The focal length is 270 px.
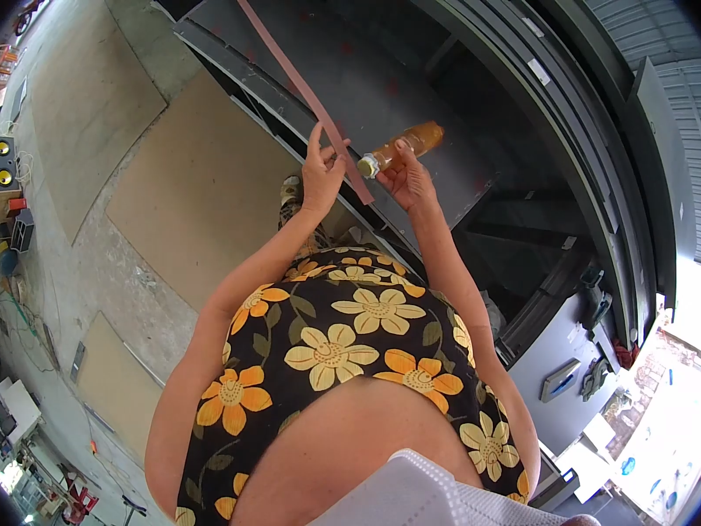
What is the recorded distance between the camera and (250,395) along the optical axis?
0.584 ft

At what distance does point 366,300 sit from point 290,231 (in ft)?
0.585

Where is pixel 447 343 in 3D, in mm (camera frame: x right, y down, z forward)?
(92, 77, 240)

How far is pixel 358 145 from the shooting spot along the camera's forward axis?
21.83 inches

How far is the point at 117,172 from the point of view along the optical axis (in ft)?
3.120

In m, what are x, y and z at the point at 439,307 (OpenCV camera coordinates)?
(0.093, 0.047, 0.272)

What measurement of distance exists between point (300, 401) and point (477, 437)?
0.481ft

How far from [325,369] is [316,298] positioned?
0.078 m

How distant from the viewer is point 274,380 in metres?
0.189

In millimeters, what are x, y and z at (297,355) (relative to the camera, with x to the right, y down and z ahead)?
(-43, 75, 209)

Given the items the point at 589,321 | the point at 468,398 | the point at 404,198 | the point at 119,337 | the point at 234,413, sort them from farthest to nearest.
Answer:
the point at 119,337 > the point at 589,321 > the point at 404,198 > the point at 468,398 > the point at 234,413

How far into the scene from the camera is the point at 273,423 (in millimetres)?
162

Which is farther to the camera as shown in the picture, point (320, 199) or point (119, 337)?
point (119, 337)

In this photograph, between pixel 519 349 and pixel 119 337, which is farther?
pixel 119 337

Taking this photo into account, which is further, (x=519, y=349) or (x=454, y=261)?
(x=519, y=349)

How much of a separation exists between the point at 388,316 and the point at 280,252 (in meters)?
0.199

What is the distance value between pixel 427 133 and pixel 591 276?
53.2 cm

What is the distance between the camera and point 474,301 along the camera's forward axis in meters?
0.385

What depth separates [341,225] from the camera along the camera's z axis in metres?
1.247

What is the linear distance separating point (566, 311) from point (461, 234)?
3.197 ft

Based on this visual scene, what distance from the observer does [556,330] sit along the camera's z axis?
0.540 metres

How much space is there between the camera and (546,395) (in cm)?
55.4

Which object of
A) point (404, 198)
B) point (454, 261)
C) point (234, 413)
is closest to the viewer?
point (234, 413)
